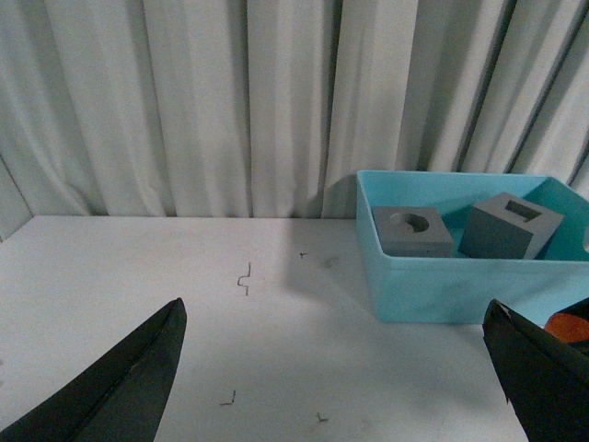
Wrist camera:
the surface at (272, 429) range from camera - 33.5 cm
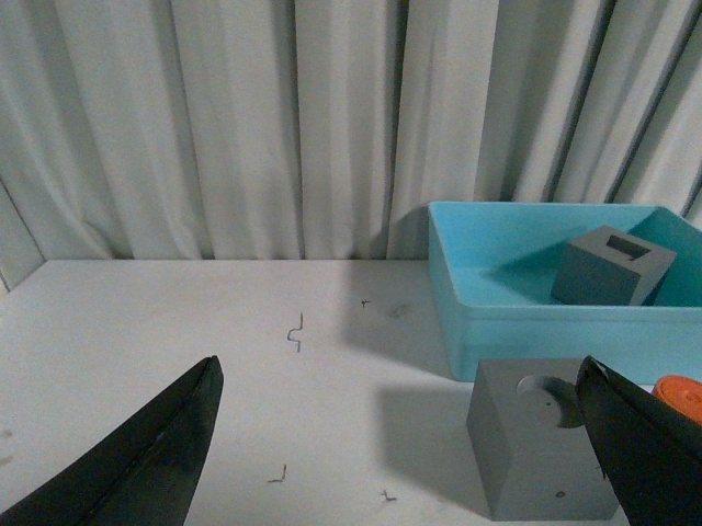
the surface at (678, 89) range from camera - 51.3 cm
